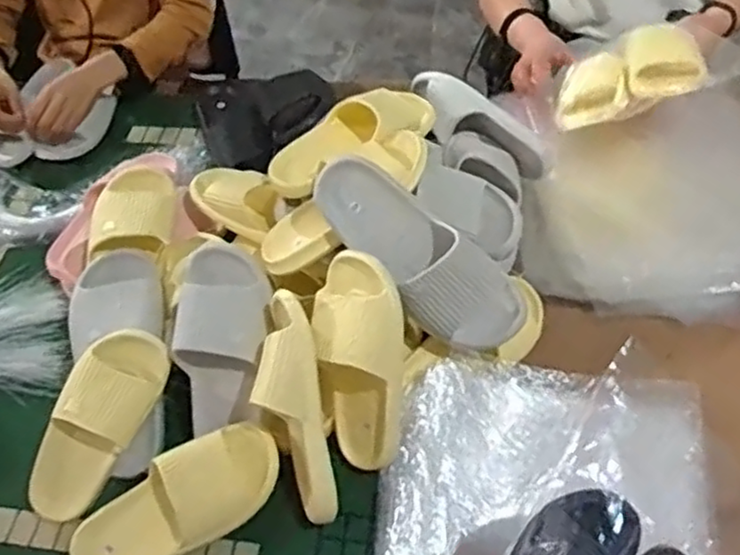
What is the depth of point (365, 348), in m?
0.769
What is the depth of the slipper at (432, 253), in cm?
82.5
